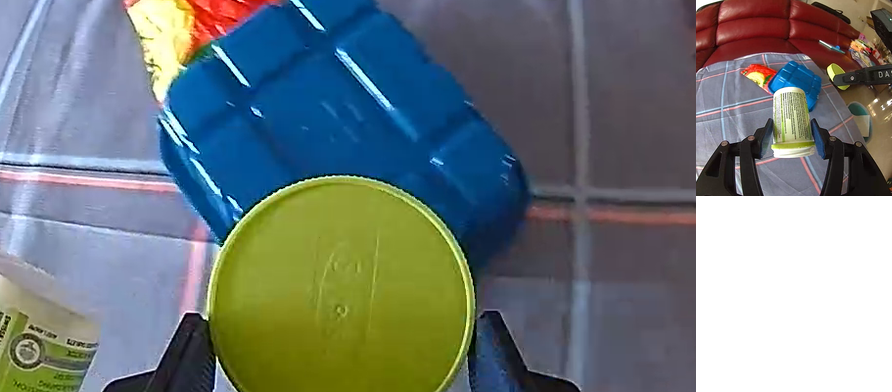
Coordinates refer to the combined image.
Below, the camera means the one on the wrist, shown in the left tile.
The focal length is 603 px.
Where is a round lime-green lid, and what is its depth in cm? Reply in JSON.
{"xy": [344, 304], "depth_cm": 11.9}
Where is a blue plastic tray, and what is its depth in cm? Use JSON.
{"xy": [344, 104], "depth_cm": 22.1}
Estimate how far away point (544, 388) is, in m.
0.093
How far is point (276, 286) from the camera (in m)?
0.120
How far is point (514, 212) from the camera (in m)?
0.228
